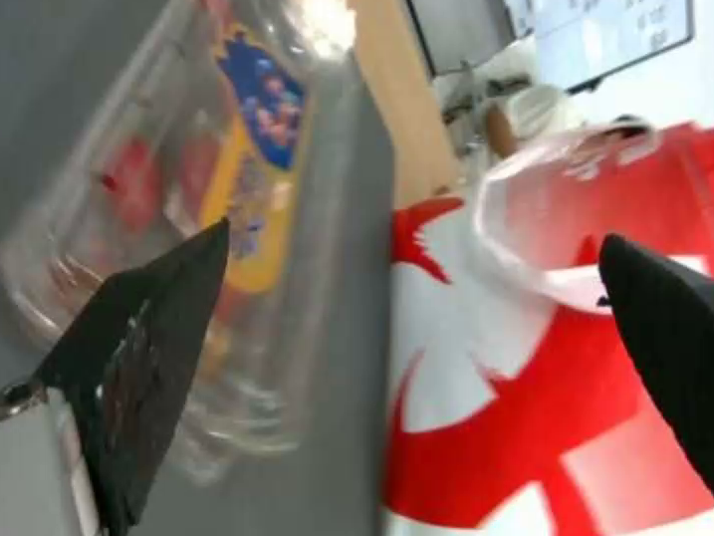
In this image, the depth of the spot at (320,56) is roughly 394 mm.
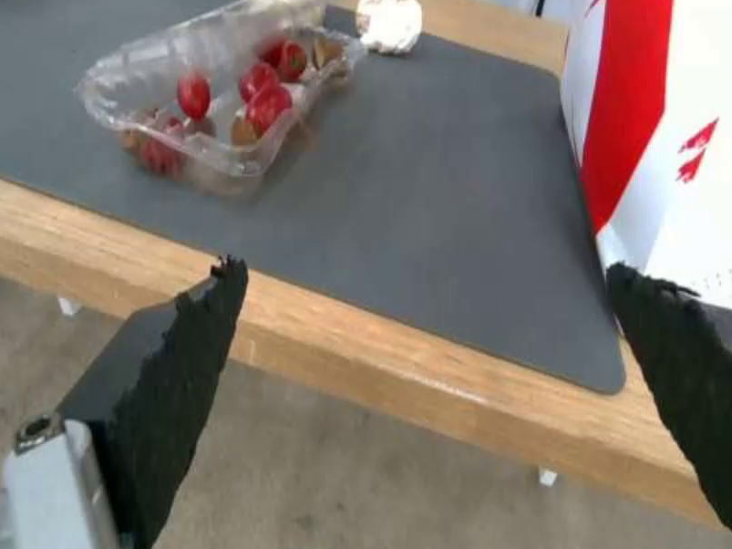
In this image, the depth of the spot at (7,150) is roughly 254 mm.
